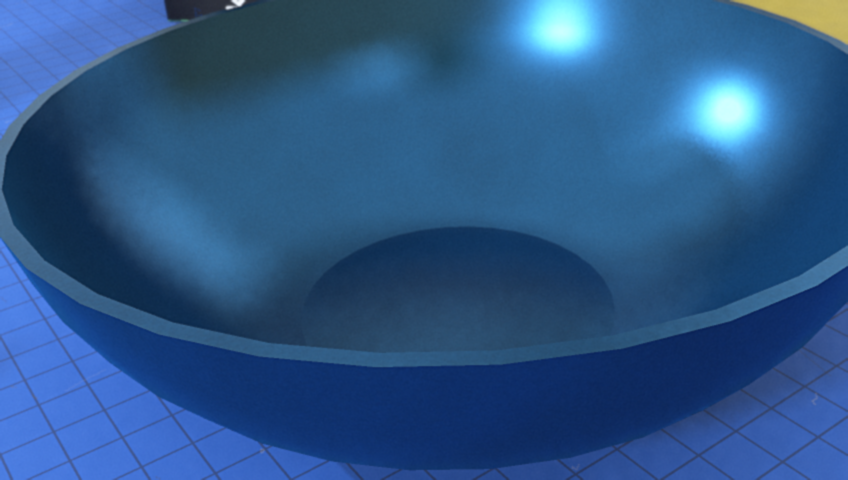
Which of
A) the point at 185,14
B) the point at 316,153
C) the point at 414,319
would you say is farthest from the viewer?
the point at 185,14

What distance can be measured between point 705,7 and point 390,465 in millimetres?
157

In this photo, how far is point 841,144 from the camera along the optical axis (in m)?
0.21

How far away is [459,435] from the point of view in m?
0.14

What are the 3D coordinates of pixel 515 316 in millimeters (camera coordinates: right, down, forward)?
(21, 18, 223)

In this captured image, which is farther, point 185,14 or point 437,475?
point 185,14

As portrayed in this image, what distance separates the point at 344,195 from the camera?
0.27m

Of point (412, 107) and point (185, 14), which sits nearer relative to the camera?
point (412, 107)

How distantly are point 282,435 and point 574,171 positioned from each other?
14.5cm

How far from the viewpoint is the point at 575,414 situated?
13.3cm

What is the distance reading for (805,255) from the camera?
197 millimetres

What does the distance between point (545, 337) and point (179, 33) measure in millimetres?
125

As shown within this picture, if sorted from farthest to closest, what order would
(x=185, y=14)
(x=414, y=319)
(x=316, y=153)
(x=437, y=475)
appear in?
(x=185, y=14) > (x=316, y=153) > (x=414, y=319) > (x=437, y=475)

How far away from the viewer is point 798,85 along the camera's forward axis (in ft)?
0.74

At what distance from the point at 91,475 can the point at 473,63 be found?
0.515ft

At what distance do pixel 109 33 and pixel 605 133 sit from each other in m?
0.27

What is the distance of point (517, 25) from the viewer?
27.9 centimetres

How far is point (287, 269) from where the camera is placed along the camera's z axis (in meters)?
0.24

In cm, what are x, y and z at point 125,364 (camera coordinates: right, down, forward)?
(-4.6, 1.9, 14.8)

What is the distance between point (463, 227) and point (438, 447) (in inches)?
4.94

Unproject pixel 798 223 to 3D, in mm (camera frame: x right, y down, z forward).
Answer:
(81, -4, 207)

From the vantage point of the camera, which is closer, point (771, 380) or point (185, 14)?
point (771, 380)

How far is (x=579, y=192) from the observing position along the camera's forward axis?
0.860 feet
